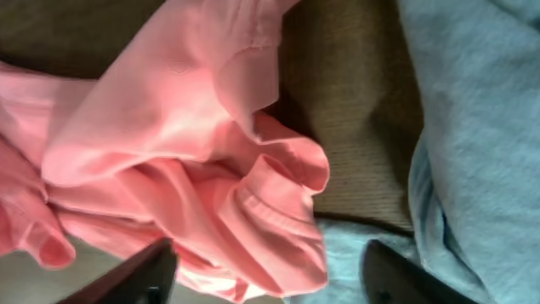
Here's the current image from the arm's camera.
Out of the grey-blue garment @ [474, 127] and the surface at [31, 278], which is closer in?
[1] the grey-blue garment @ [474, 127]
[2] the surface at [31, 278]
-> [1]
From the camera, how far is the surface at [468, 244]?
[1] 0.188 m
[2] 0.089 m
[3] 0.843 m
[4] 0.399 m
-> [2]
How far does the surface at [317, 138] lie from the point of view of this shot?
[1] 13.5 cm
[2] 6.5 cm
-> [1]
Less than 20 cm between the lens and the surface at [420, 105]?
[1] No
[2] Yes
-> [2]
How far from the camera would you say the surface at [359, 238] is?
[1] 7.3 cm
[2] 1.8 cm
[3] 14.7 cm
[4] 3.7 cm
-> [3]
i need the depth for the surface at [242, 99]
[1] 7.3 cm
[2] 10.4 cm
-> [2]
